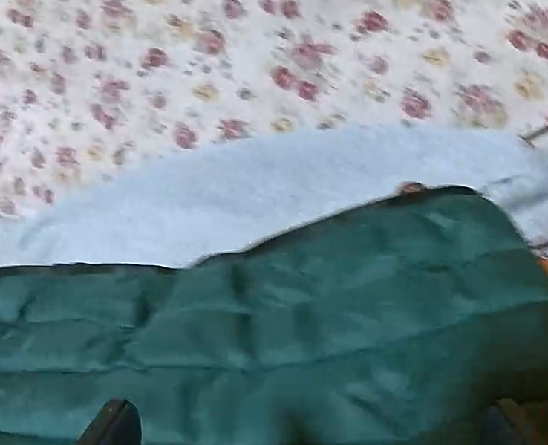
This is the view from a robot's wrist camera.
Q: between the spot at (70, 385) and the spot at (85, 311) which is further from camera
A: the spot at (85, 311)
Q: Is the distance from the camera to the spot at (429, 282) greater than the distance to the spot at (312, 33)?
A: no
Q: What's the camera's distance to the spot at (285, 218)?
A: about 445 millimetres
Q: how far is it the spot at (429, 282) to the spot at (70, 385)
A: about 199 millimetres
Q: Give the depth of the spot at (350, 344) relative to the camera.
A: about 210 millimetres
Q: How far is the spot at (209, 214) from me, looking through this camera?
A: about 478 millimetres
